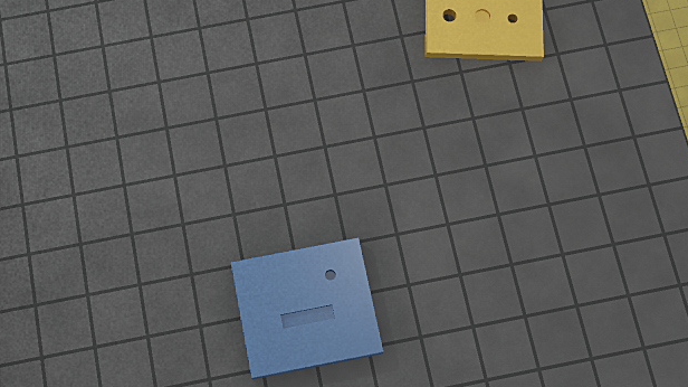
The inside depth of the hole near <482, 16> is 0.4 cm.
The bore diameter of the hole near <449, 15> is 1.4 cm.
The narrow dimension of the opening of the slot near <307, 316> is 1.3 cm.
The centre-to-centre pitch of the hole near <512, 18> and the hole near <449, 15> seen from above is 6.2 cm.
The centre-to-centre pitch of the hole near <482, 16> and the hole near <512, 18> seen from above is 2.9 cm.
